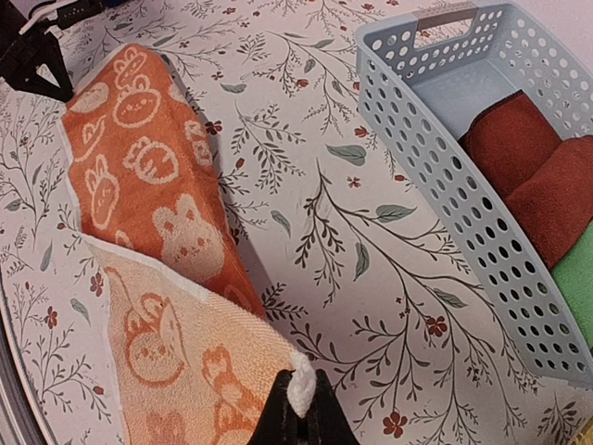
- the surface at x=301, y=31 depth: 0.31 meters.
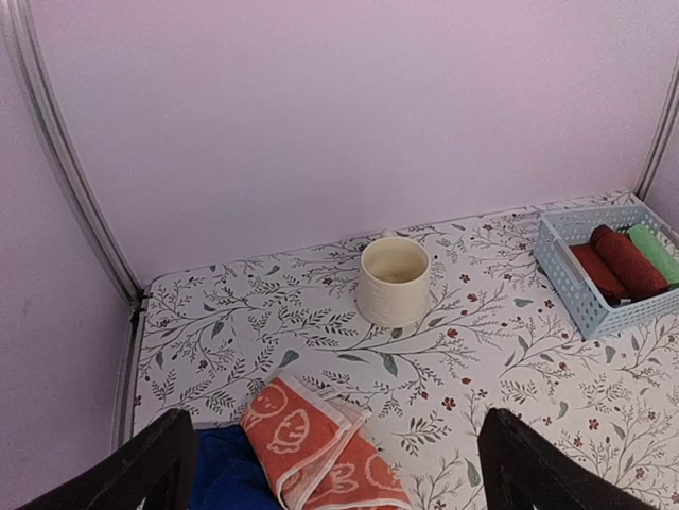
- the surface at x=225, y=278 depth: 0.57 meters.
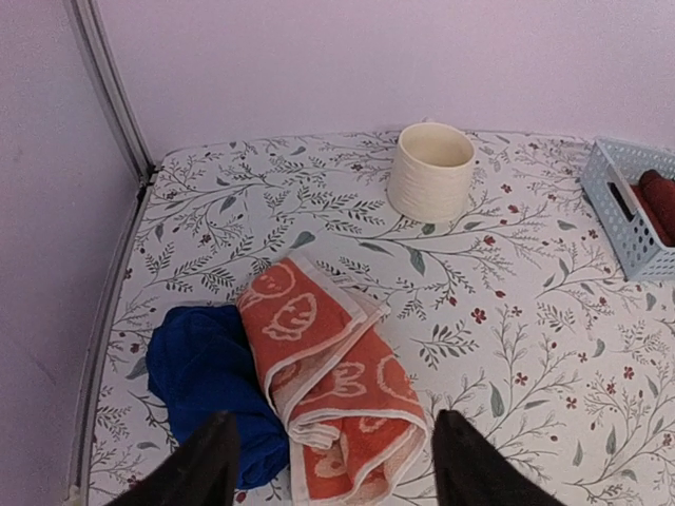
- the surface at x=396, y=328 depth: 0.34 meters.
